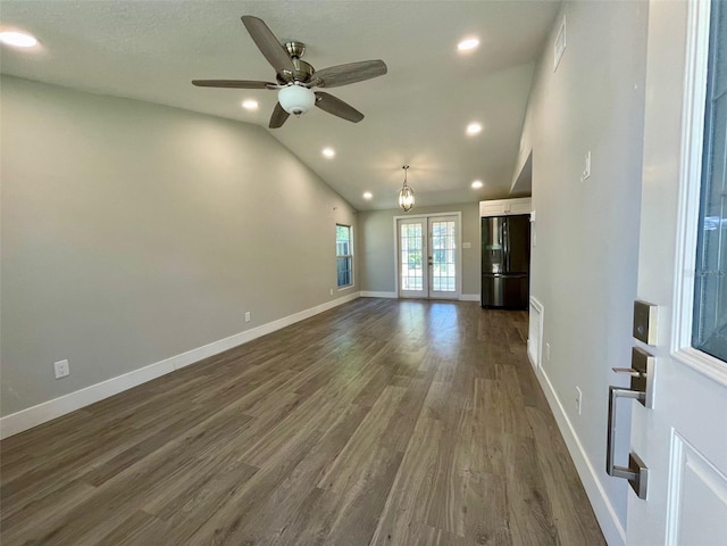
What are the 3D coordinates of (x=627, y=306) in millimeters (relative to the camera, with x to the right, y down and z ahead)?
(987, 125, 1131)

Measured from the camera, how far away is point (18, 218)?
2.16 meters

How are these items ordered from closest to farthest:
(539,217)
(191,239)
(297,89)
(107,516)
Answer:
(107,516) → (297,89) → (539,217) → (191,239)

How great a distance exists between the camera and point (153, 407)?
2424mm

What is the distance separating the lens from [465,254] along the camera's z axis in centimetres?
693

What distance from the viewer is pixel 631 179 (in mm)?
1110

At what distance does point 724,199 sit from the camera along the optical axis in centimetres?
50

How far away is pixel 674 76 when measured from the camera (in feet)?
1.76

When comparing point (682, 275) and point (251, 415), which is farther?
point (251, 415)

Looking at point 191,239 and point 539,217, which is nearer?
point 539,217

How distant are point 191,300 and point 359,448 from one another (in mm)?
2543

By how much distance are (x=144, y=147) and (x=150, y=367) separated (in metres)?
2.13

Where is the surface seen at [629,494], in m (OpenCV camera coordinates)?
(0.62, 0.52, 0.71)

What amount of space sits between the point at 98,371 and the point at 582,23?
165 inches

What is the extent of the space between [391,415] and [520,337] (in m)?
2.65

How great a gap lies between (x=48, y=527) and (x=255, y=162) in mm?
3914

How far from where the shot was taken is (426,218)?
721cm

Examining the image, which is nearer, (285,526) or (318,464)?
(285,526)

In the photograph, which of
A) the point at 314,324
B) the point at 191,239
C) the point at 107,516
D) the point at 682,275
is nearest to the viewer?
the point at 682,275

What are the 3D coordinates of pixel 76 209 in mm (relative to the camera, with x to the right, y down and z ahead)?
(-2329, -512, 2457)

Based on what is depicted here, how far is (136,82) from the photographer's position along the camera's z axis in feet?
8.28

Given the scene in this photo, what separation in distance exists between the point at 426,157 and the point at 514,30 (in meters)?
2.66

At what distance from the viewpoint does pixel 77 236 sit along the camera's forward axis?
2459 millimetres
